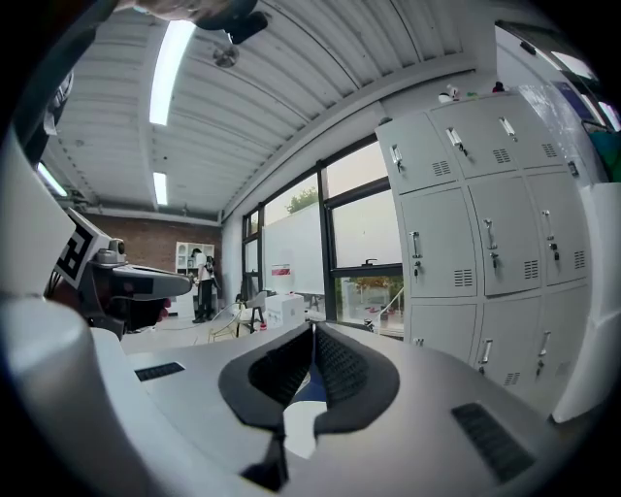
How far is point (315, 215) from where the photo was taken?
2084 mm

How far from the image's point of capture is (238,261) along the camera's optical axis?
3676 millimetres

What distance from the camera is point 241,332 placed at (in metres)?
2.271

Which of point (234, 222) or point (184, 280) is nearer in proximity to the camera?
point (184, 280)

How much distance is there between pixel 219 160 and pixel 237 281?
2863mm

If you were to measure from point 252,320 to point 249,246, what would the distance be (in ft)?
6.938

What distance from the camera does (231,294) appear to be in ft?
11.637

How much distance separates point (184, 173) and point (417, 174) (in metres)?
3.645

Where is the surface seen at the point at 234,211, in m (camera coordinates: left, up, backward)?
(2.177, 1.031, -3.730)

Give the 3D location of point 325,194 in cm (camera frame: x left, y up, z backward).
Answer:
(-17.6, 74.4, -196.2)

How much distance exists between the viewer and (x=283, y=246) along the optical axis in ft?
8.369

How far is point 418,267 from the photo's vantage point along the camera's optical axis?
54.4cm

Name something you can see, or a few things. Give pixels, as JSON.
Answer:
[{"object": "cushion", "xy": [302, 427]}]

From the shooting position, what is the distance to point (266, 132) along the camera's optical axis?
1773 mm

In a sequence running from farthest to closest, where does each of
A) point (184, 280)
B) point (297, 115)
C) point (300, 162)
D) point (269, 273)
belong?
point (269, 273)
point (300, 162)
point (297, 115)
point (184, 280)

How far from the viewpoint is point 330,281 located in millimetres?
1794

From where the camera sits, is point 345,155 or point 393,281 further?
point 345,155

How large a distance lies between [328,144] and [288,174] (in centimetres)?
89.7
